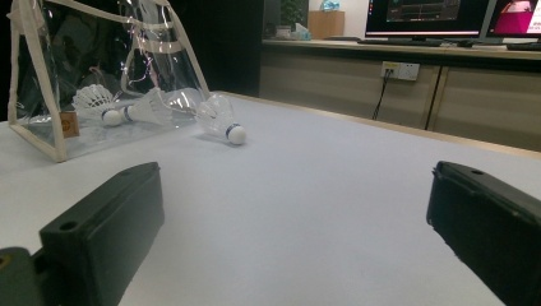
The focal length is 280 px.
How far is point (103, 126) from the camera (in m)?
0.39
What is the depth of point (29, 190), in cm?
27.4
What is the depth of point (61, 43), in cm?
33.3
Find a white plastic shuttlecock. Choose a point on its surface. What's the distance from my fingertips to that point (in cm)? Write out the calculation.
Where the fingertips would meet: at (291, 168), depth: about 11.2 cm
White plastic shuttlecock: at (214, 116), depth: about 39.2 cm
Forward = object depth - fingertip depth = 39.2 - 11.2 = 28.0 cm
Right of the fingertips: about -8.6 cm
Down from the fingertips: about -5.7 cm
Straight-line distance = sqrt(forward^2 + right^2 + down^2) = sqrt(28.0^2 + (-8.6)^2 + (-5.7)^2) = 29.8 cm
